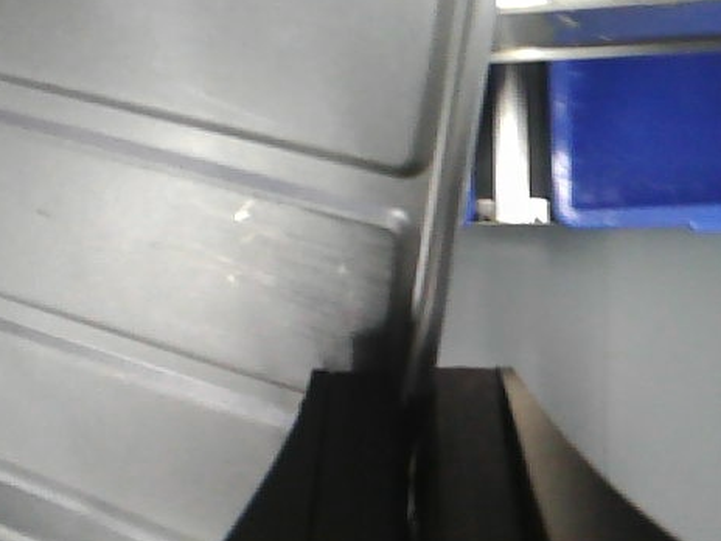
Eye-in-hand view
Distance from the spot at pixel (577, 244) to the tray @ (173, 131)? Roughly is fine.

Close to 82 centimetres.

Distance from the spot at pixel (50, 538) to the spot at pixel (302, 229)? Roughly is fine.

Close to 8 centimetres.

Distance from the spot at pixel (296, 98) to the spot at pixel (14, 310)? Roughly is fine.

Close to 7 centimetres.

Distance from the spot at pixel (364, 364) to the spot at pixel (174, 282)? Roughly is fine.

Close to 4 centimetres.

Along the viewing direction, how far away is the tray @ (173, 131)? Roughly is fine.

Depth: 13 centimetres.

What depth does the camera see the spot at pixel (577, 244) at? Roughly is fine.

That's 89 centimetres.

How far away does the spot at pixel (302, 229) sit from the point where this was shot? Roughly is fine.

That's 12 centimetres.

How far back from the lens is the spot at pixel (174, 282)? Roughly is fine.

About 13 centimetres from the camera.

